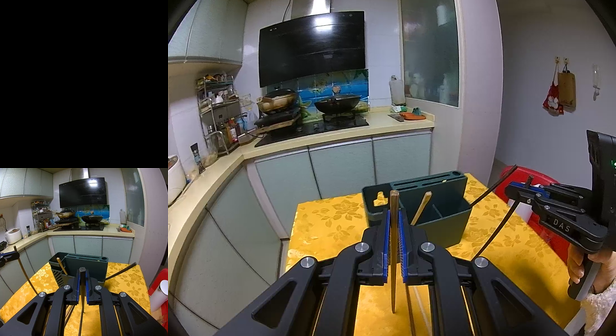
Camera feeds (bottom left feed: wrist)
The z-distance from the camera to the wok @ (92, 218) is 982 mm.
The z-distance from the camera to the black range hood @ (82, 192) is 1053 mm.
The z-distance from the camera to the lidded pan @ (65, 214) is 1070 mm.
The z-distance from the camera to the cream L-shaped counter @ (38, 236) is 950 mm.
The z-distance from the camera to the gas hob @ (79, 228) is 1110 mm.
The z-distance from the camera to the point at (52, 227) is 1313 mm.
